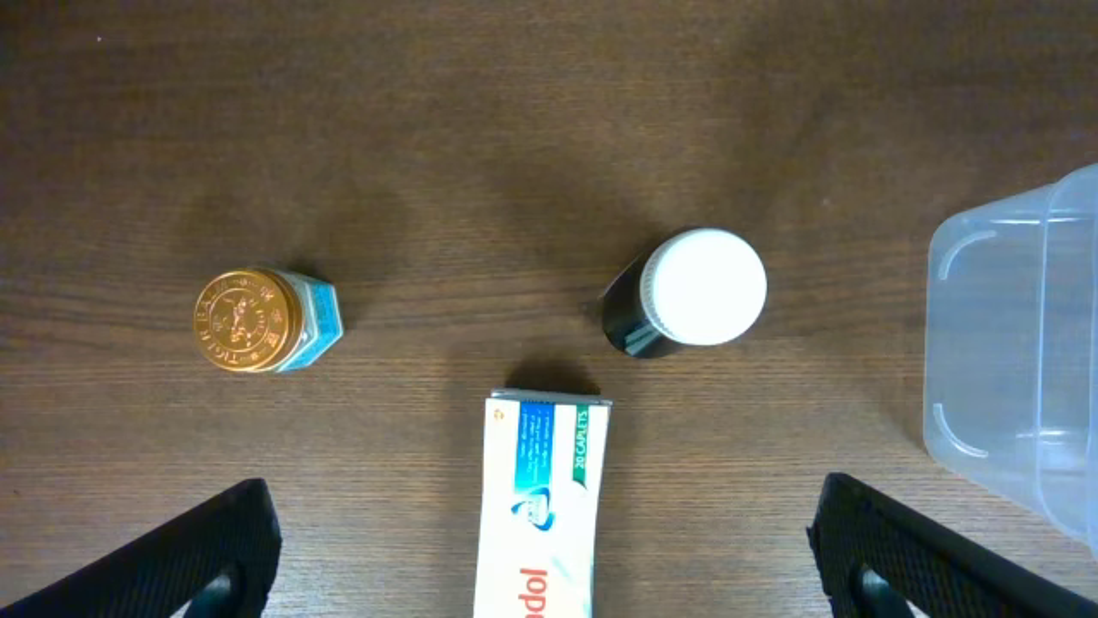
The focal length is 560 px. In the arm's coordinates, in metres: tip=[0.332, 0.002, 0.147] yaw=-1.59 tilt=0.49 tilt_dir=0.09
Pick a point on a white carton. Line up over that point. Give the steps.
White carton: pixel (542, 436)
Where the gripper would land: (566, 404)
Error right in the picture ≈ -0.009 m
Error up in the picture ≈ -0.012 m
Picture right, in the arm's axes = (cos(yaw), sin(yaw)) = (cos(-1.59), sin(-1.59)) = (-0.019, -1.000)
Picture up, in the arm's axes = (-sin(yaw), cos(yaw)) = (1.000, -0.019)
Move = error right * picture right + error up * picture up = -0.009 * (-0.019, -1.000) + (-0.012) * (1.000, -0.019) = (-0.012, 0.009) m
Target = tip + move = (0.332, 0.002) + (-0.012, 0.009) = (0.320, 0.011) m
Distance to move = sqrt((-0.012)^2 + 0.009^2) = 0.015 m
Lined up before the move (within 0.02 m)? 0.015 < 0.02, so yes
